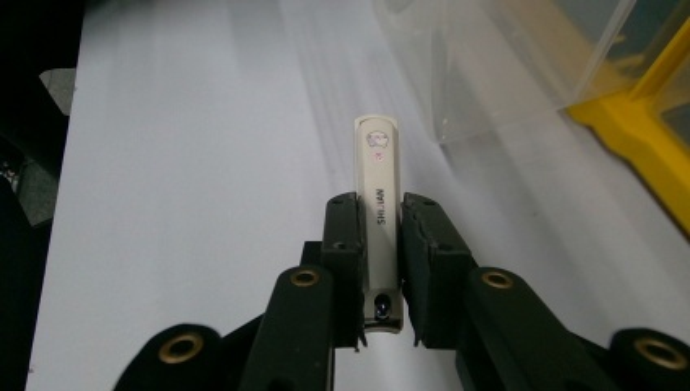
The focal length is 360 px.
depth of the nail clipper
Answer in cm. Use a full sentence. The camera is separated from the nail clipper by 9.2 cm.
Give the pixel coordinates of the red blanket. I can't find the red blanket in this picture.
